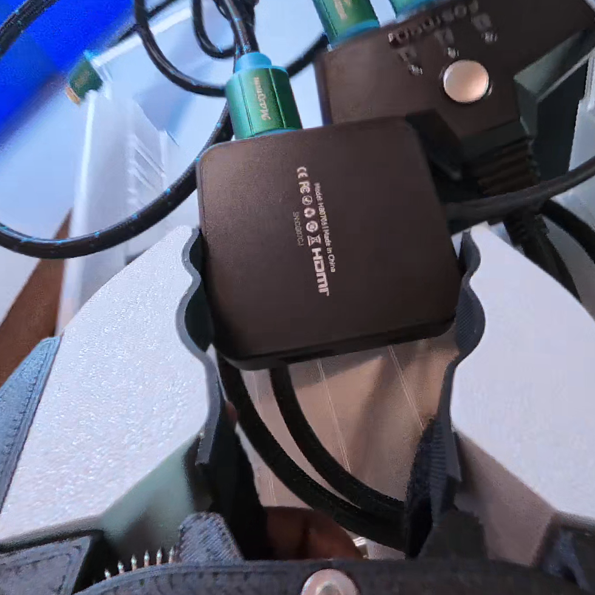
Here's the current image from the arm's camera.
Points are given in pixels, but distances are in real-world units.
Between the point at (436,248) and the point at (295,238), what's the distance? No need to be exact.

3 centimeters

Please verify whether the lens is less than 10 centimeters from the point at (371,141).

no

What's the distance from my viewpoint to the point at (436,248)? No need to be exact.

12 centimeters

